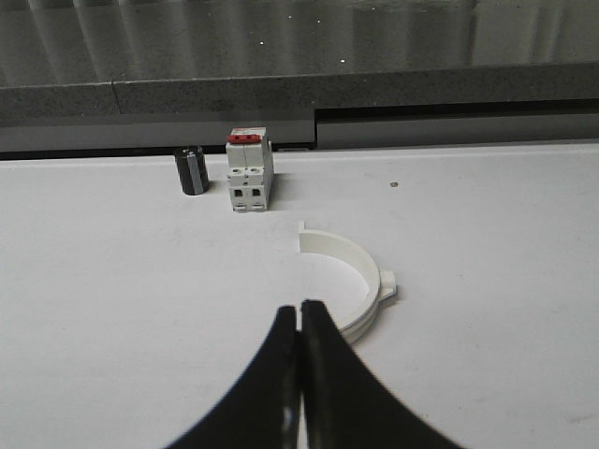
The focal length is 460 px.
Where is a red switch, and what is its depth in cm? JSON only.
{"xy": [249, 173], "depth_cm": 43.8}
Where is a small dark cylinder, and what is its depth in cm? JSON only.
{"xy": [192, 170], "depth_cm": 47.9}
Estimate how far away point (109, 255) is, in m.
0.41
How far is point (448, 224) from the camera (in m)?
0.42
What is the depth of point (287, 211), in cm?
45.4
